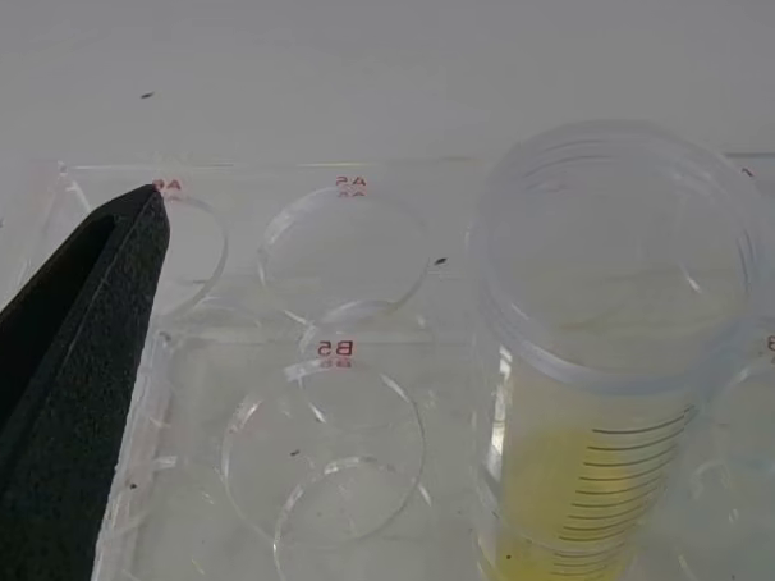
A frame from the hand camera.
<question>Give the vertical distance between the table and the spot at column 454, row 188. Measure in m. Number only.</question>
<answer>0.000</answer>
